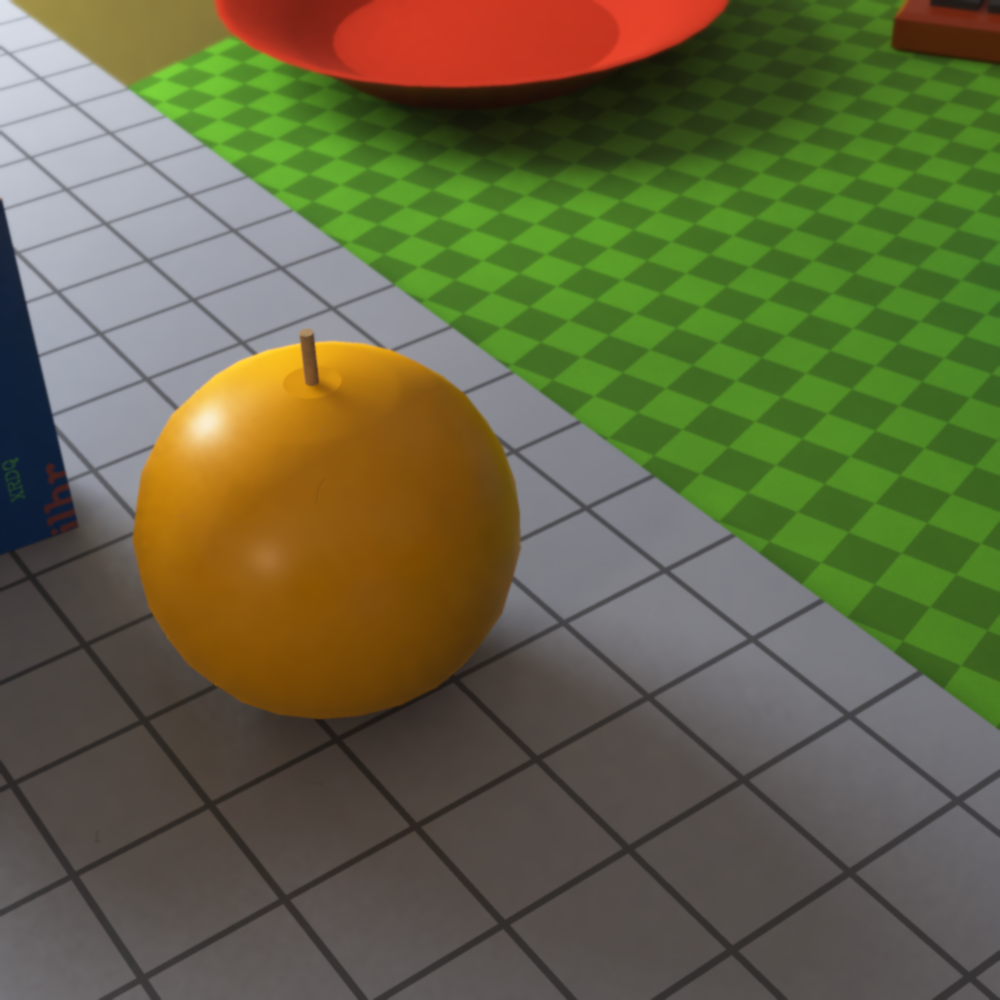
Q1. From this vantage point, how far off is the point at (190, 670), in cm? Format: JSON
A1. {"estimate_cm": 33.4}

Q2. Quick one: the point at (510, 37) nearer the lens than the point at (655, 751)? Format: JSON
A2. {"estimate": false}

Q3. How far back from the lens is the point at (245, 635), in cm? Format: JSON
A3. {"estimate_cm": 28.6}

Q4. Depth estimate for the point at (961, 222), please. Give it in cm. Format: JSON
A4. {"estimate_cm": 47.4}

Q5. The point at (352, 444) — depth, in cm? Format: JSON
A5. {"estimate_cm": 28.5}

